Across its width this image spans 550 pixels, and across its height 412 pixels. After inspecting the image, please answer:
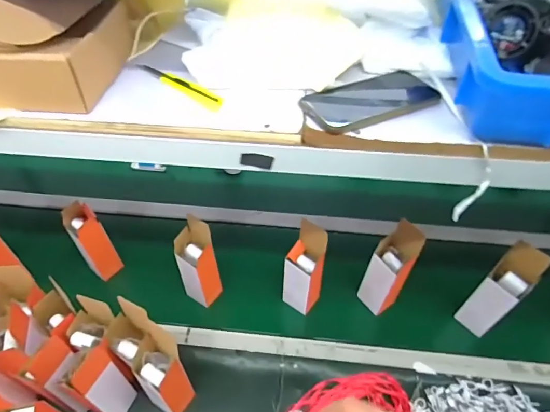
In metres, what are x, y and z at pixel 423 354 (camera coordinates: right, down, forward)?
(0.307, 0.308, 0.810)

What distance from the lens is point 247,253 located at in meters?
1.060

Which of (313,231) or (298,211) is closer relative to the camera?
(313,231)

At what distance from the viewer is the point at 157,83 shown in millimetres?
493

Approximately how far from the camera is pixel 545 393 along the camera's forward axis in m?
0.757

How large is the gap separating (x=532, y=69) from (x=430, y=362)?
0.596 m

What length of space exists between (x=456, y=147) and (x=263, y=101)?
0.223m

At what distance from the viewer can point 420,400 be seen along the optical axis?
749mm

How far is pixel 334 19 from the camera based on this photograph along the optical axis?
0.516m

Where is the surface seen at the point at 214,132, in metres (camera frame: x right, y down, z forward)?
(-0.069, -0.084, 0.444)

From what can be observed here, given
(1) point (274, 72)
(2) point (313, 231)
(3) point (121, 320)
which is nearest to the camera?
(1) point (274, 72)

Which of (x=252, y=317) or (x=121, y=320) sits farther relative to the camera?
(x=252, y=317)

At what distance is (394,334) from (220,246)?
0.513 metres

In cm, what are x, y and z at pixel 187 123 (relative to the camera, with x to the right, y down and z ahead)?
(-10.2, -9.5, 45.2)

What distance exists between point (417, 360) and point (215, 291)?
1.485 ft

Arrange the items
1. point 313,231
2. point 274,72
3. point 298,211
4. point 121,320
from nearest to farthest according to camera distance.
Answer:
point 274,72, point 121,320, point 313,231, point 298,211

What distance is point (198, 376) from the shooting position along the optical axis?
30.58 inches

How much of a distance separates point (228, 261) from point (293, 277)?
32.4 cm

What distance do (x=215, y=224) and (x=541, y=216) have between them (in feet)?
4.132

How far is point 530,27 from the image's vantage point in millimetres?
416

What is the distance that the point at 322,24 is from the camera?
51.3cm

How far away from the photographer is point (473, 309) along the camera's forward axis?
829 mm

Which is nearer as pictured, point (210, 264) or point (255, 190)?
point (210, 264)
